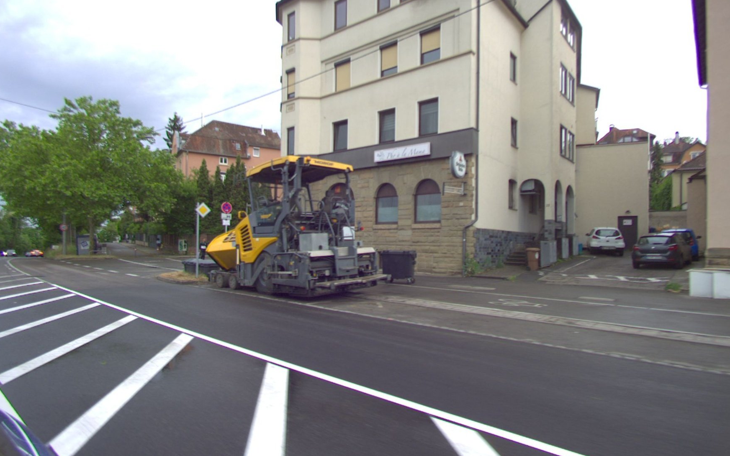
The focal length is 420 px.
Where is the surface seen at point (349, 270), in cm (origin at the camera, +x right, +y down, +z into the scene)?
(-43, 112, 1147)

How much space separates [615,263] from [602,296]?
31.2 ft

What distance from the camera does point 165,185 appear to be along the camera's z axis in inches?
1469

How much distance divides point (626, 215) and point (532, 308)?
2177 centimetres

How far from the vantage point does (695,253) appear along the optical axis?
19.2 m

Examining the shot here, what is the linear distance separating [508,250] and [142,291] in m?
15.7

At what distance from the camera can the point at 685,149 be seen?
254ft

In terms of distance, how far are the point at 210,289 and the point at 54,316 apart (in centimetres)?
525

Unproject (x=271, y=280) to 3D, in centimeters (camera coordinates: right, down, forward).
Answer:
(-260, 143, 1157)

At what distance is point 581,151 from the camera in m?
28.2

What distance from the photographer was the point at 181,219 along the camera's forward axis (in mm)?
37789

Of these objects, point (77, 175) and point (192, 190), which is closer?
point (77, 175)

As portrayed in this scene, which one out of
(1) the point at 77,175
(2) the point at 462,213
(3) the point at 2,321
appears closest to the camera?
(3) the point at 2,321

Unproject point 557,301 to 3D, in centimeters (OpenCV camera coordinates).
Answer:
(498, 186, 1083)

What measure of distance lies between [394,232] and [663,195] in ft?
111

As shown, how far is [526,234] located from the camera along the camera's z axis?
22.2 m

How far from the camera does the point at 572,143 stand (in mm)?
24338

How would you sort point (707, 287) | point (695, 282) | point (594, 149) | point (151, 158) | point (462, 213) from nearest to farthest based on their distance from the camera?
point (707, 287)
point (695, 282)
point (462, 213)
point (594, 149)
point (151, 158)

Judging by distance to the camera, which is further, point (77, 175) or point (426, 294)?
point (77, 175)

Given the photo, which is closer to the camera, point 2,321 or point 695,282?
point 2,321

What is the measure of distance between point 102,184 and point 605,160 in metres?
37.0

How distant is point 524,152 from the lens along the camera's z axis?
21626 mm

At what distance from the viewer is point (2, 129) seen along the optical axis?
49159 millimetres
